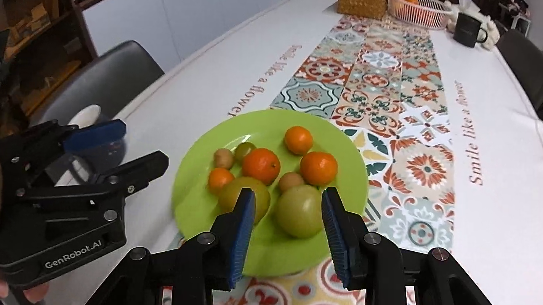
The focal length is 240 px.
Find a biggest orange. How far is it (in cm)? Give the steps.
Pixel: (261, 165)
Endpoints: (244, 157), (279, 172)
Span in the image = sqrt((279 - 244)^2 + (172 - 157)^2) = 38 px
Physical span ≈ 4.1 cm
Depth = focal length * physical span / span in the image = 240 * 4.1 / 38 = 25.9 cm
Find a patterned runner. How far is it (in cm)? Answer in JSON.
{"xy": [384, 82], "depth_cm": 40.4}
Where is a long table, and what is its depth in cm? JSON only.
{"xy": [194, 113], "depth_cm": 37.4}
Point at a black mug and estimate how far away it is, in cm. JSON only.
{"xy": [469, 30], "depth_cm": 51.6}
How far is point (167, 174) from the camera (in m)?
0.284
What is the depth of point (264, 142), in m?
0.305
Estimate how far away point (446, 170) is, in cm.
25.9
